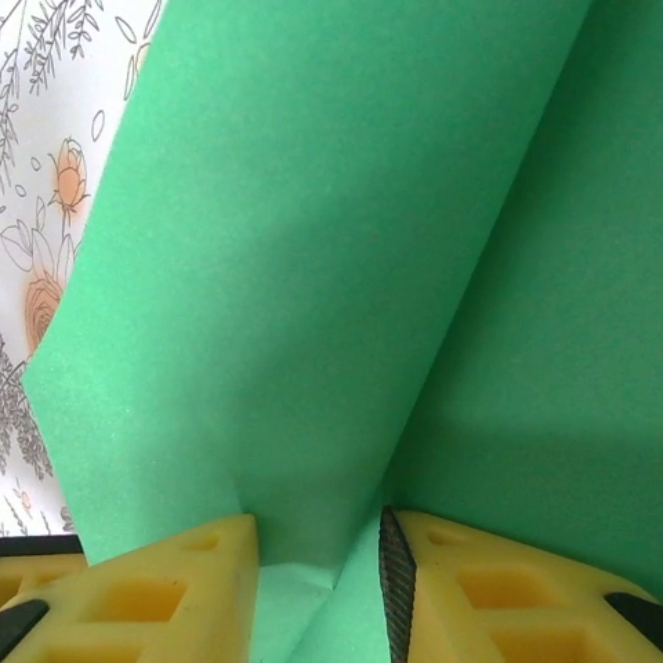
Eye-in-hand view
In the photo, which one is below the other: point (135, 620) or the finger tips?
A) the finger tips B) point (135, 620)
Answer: B
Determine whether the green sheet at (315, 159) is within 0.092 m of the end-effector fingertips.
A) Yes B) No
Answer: A
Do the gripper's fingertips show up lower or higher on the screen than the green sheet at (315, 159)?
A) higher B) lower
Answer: B
